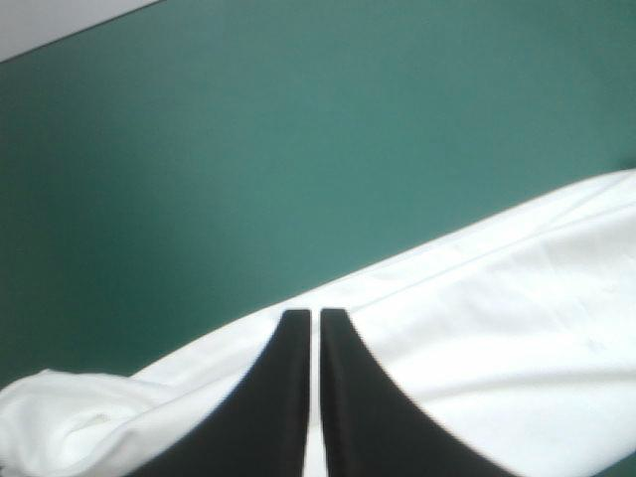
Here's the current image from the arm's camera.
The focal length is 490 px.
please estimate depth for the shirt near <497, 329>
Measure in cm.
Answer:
About 31.4 cm
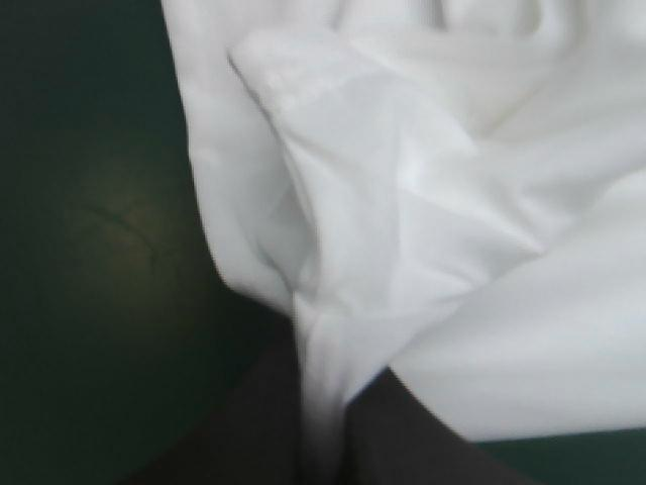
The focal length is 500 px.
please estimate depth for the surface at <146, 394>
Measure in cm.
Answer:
About 18.2 cm
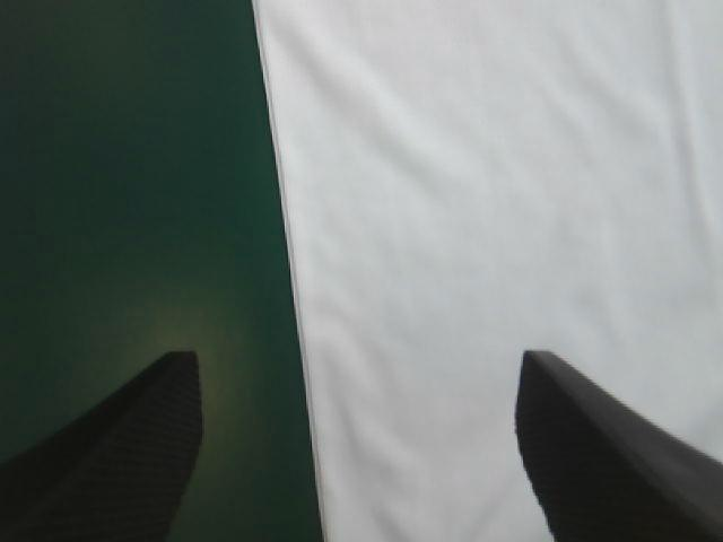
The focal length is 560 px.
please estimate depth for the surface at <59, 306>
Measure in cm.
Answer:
About 23.7 cm
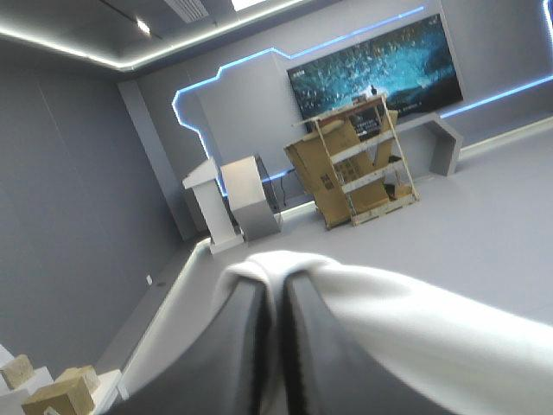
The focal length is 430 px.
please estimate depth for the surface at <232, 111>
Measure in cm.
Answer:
About 536.3 cm
